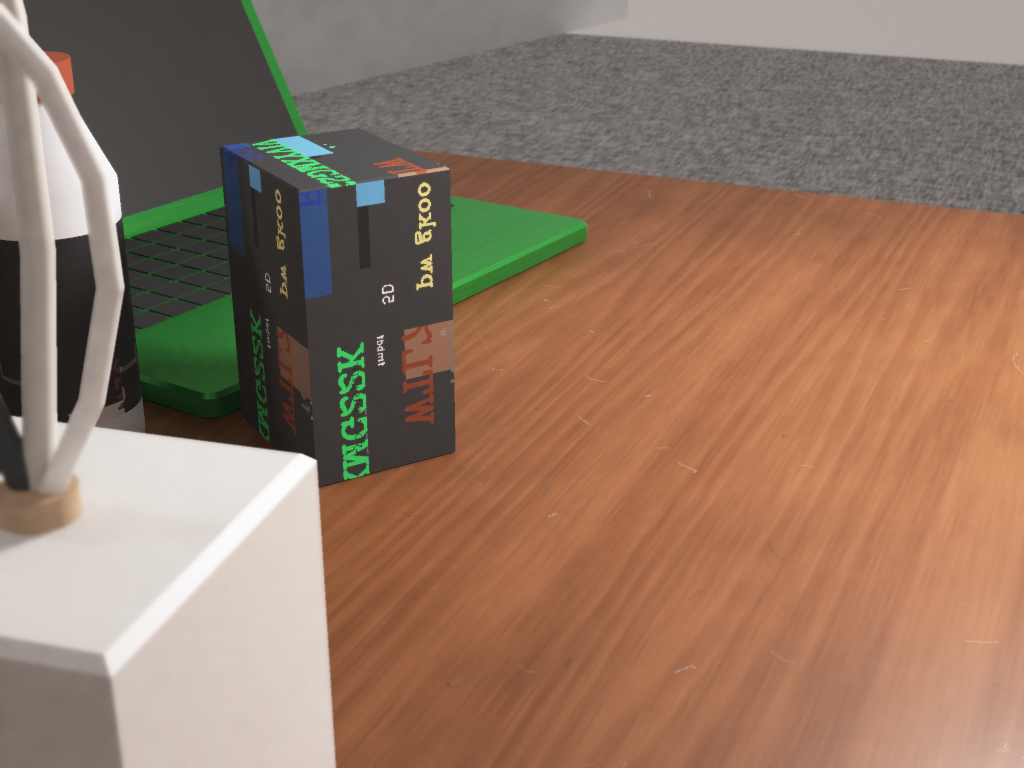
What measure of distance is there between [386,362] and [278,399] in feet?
0.162

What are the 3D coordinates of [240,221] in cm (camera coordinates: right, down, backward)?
(-10.4, -6.2, -55.1)

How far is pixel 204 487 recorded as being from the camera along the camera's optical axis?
0.779 ft

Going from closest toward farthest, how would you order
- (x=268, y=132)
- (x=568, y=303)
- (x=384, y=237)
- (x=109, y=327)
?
(x=109, y=327) < (x=384, y=237) < (x=568, y=303) < (x=268, y=132)

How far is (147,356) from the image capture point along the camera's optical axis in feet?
2.062

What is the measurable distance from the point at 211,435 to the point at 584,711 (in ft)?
0.772

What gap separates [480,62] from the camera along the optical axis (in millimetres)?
4637

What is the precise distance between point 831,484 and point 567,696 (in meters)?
0.170

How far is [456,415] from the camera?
601mm

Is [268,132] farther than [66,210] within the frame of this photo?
Yes

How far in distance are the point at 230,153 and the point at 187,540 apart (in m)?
0.347

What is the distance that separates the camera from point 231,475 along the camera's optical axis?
241 mm

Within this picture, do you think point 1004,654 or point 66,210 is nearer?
point 1004,654

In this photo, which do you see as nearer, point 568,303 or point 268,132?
point 568,303

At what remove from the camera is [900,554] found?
49.3cm

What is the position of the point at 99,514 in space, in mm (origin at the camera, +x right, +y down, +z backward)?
(-66, 21, -229)

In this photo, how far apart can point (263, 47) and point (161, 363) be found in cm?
35.1

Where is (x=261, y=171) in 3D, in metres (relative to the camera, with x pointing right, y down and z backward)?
(-0.091, -0.077, -0.521)

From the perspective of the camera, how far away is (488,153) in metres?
3.525

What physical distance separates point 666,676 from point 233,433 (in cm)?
23.4

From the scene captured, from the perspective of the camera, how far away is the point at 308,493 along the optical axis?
0.249m

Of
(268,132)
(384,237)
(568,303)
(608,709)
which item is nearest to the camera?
(608,709)

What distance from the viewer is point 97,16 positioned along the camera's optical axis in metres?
0.814
